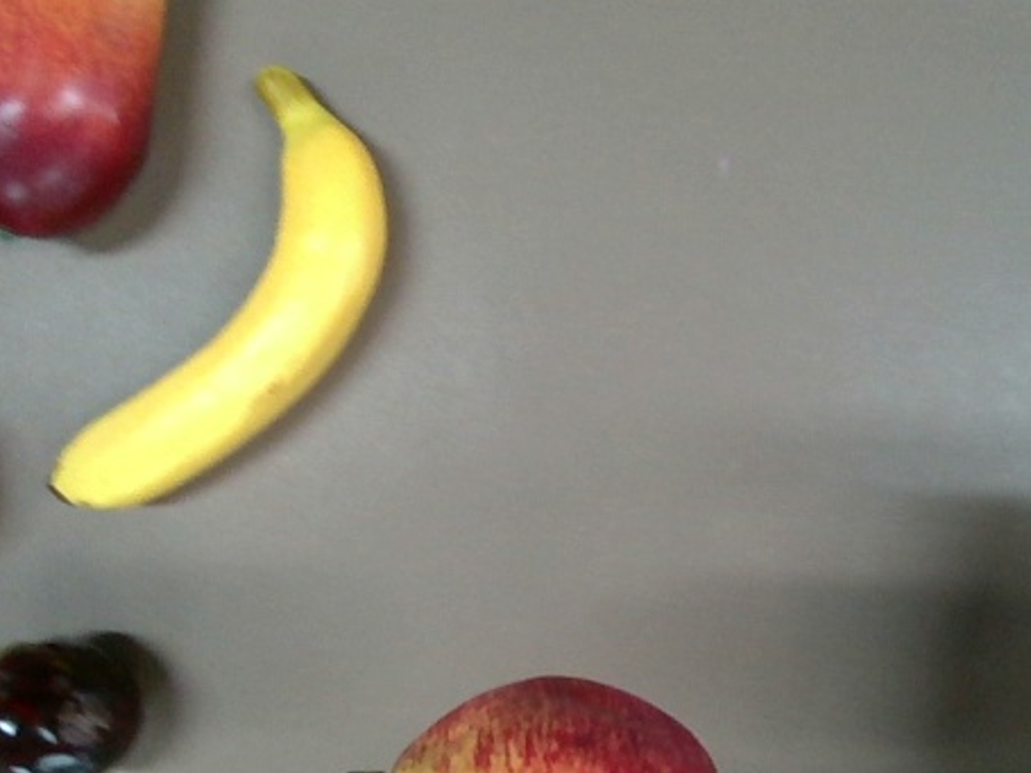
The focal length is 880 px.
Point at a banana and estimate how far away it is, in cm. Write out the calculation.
Position in the image: (180, 425)
Endpoints: (152, 499), (345, 127)
Size in pixels = sqrt((345 - 152)^2 + (499 - 127)^2) = 419 px
True size: about 16.3 cm
Distance from the camera = focal length * true size / size in pixels = 880 * 16.3 / 419 = 34.2 cm
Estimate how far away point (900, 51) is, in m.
0.355
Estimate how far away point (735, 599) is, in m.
0.382
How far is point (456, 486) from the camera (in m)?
0.372
